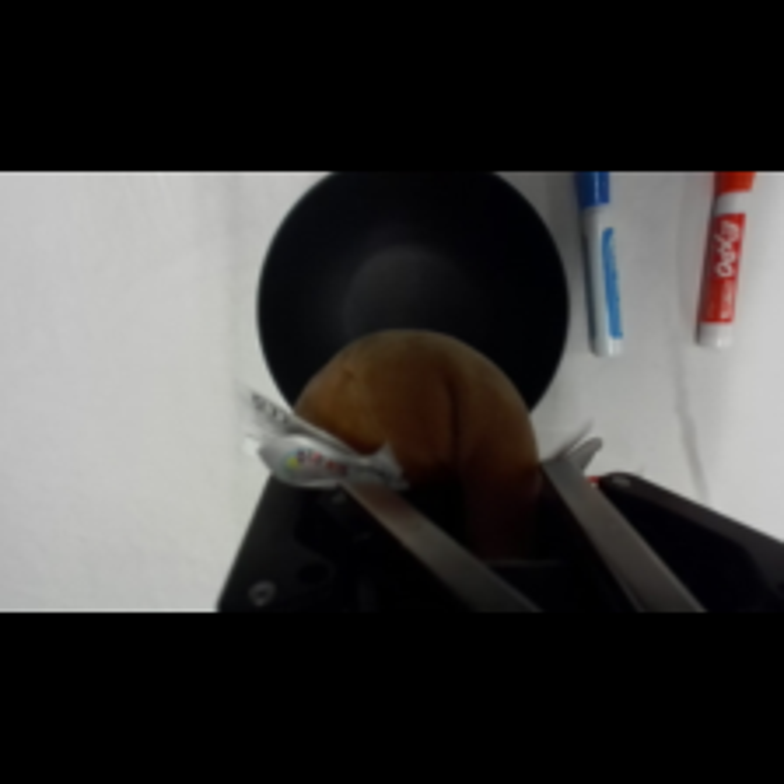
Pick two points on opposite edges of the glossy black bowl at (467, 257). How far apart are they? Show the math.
True size ≈ 16.7 cm
Opposite edges: (264, 285), (565, 289)
Size in the image = sqrt((565 - 264)^2 + (289 - 285)^2) = 301 px
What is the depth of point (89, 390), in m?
0.327
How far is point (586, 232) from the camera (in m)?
0.266
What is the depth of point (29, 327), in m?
0.319
